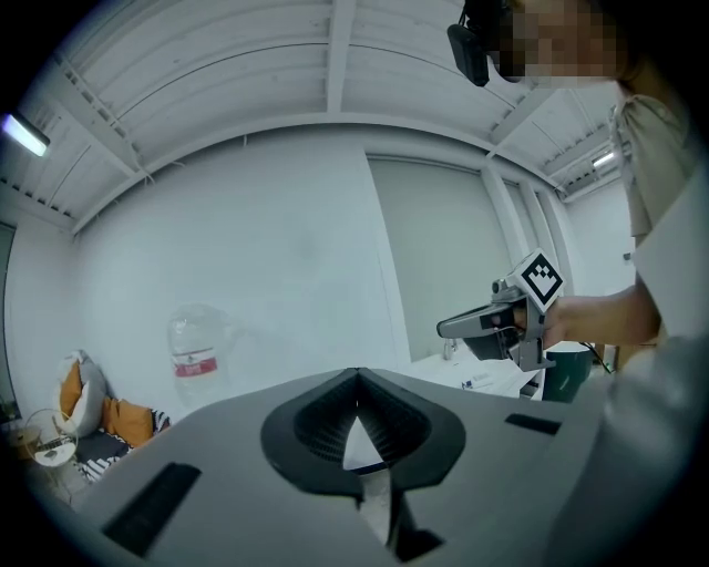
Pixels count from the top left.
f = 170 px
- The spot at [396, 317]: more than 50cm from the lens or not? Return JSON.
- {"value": true}
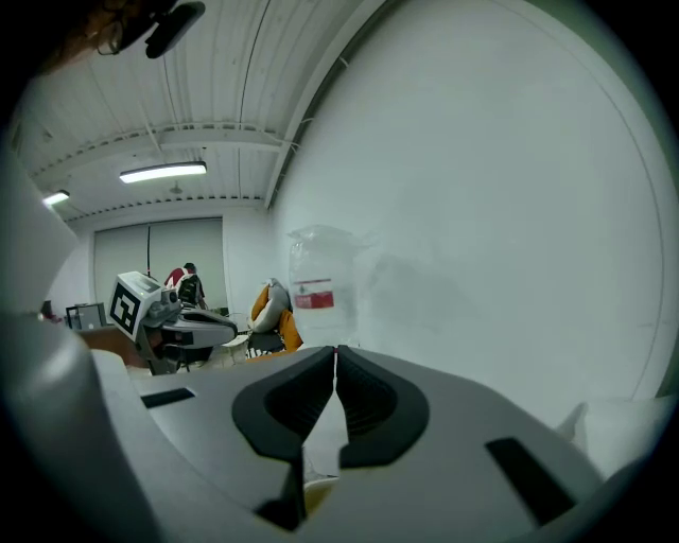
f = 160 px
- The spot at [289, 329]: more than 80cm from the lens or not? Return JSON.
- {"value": true}
